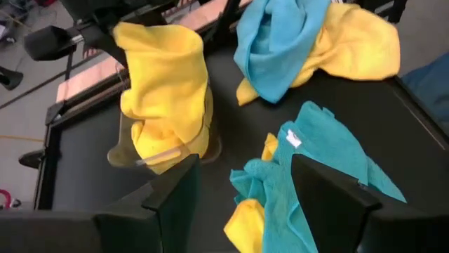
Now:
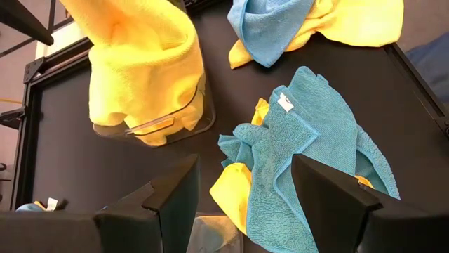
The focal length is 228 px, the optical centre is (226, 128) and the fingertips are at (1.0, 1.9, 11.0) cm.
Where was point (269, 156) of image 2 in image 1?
[281, 191]
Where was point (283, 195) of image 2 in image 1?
[297, 231]
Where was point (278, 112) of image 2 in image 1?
[287, 148]
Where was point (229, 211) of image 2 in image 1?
[243, 249]
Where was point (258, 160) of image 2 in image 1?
[270, 196]
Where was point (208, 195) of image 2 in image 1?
[223, 233]
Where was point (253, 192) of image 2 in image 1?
[267, 229]
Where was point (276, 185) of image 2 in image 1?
[289, 221]
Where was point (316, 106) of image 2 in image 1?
[324, 140]
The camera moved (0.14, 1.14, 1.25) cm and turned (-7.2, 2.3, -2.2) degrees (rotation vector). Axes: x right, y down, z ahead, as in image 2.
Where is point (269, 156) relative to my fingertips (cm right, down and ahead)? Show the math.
In image 1: (281, 191)
Lens distortion: small
With the camera's turn undone = (281, 191) rotated by (7.2, -2.3, 2.2) degrees = (268, 162)
Parallax in y = 162 - 156 = 6 px, too small to triangulate
Depth ≈ 29.3 cm
Right of the camera = (x - centre x) · depth / focal length = (269 - 226) · 29.3 / 228 = 5.5 cm
Down from the camera = (y - centre y) · depth / focal length = (156 - 128) · 29.3 / 228 = 3.6 cm
From the fingertips = (right, down, depth) - fingertips = (5.5, 3.6, 29.3) - (1.0, 1.9, 11.0) = (4.5, 1.7, 18.3) cm
Between the fingers? no
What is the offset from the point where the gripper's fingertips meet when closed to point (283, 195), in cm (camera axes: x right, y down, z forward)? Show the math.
In image 1: (297, 231)
Lens distortion: small
With the camera's turn undone = (297, 231) rotated by (7.2, -2.3, 2.2) degrees = (281, 200)
Parallax in y = 200 - 195 = 5 px, too small to triangulate
Depth ≈ 26.6 cm
Right of the camera = (x - centre x) · depth / focal length = (283 - 226) · 26.6 / 228 = 6.7 cm
Down from the camera = (y - centre y) · depth / focal length = (195 - 128) · 26.6 / 228 = 7.8 cm
From the fingertips = (right, down, depth) - fingertips = (6.7, 7.8, 26.6) - (1.0, 1.9, 11.0) = (5.7, 5.9, 15.6) cm
Between the fingers? no
